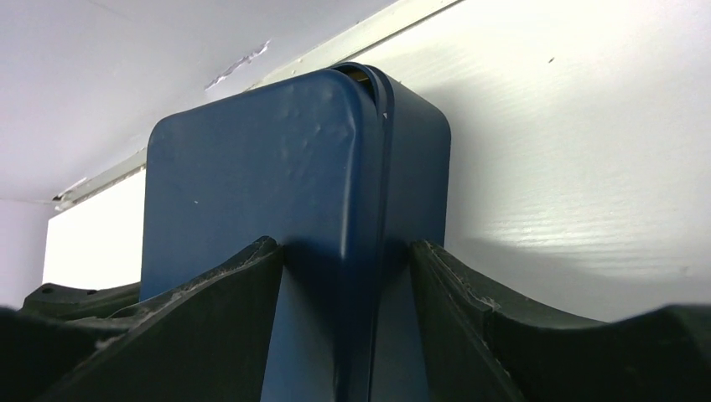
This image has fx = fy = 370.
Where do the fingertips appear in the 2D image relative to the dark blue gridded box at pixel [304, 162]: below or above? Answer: Below.
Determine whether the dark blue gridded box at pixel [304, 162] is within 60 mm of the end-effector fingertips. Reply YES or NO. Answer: YES.
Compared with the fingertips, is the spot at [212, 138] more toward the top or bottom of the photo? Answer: Top.
